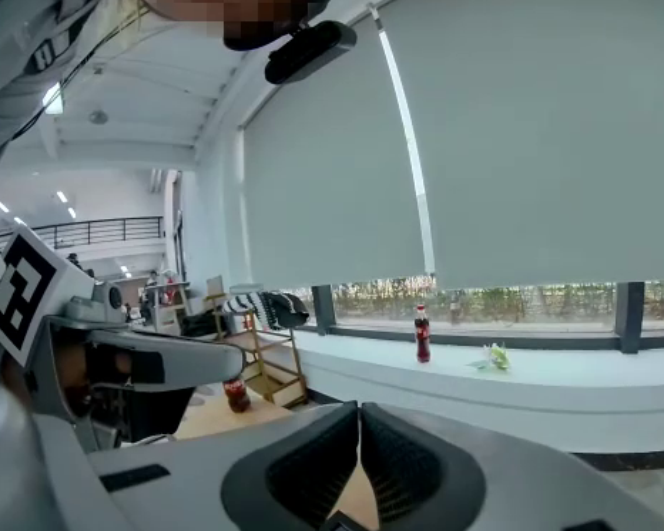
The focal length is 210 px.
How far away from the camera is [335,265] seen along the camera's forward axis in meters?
1.405

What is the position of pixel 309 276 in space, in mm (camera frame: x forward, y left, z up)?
(1602, 165, -83)

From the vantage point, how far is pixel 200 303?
9.952ft

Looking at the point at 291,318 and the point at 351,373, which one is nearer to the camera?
the point at 351,373

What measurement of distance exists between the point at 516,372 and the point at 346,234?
1123 mm

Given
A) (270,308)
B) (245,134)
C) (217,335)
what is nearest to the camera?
(270,308)

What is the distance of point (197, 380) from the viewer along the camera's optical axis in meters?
0.126

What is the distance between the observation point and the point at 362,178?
1.225 meters

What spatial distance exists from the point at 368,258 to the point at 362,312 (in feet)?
1.518

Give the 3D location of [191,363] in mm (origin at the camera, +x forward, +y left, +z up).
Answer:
(125, 97, -63)

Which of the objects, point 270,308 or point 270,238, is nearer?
point 270,308

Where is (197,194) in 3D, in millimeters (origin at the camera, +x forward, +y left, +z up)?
(3108, 2092, 1139)

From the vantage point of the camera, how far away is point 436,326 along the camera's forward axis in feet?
3.603

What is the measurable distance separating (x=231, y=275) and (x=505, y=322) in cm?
240.9

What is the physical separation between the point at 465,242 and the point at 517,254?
9.06 inches

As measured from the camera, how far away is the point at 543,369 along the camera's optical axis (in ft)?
1.688

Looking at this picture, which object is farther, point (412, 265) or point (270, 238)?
point (270, 238)

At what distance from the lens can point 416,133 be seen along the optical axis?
978 millimetres

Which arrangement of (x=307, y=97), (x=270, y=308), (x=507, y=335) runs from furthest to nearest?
(x=307, y=97) > (x=270, y=308) > (x=507, y=335)

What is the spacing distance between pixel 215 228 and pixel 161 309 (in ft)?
5.120

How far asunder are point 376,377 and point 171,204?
864.6 cm

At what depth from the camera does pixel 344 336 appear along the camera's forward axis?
4.826 feet

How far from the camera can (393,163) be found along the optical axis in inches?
42.51
